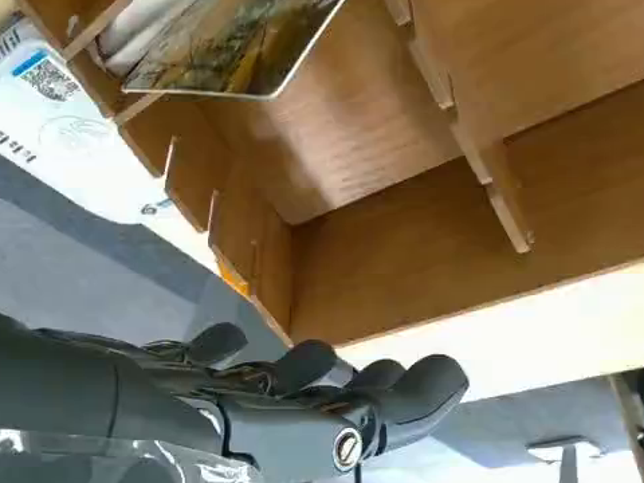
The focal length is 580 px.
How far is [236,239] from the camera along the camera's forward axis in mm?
242

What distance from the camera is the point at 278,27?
0.425ft

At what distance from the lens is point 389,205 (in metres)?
0.261

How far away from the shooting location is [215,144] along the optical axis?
0.803 feet

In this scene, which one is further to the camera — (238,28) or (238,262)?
(238,262)

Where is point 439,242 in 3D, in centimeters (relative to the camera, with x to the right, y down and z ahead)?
(4.5, 0.0, 23.0)

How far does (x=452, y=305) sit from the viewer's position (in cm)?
21.1

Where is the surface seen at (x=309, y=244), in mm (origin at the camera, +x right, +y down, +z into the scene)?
(-7, 2, 278)

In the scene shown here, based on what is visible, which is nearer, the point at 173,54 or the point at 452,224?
the point at 173,54

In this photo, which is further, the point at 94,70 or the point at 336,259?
the point at 336,259

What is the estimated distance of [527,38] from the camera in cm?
20.3

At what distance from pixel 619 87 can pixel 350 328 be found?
13.3cm

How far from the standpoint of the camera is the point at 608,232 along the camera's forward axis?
0.186 metres

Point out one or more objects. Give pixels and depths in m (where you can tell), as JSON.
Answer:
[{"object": "wooden divided box", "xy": [577, 177], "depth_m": 0.205}, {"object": "QR label", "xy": [47, 78]}, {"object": "card", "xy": [263, 11], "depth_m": 0.140}]

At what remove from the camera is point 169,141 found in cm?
21.5

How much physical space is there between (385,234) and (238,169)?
7.1 centimetres

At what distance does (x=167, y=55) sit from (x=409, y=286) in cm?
12.3
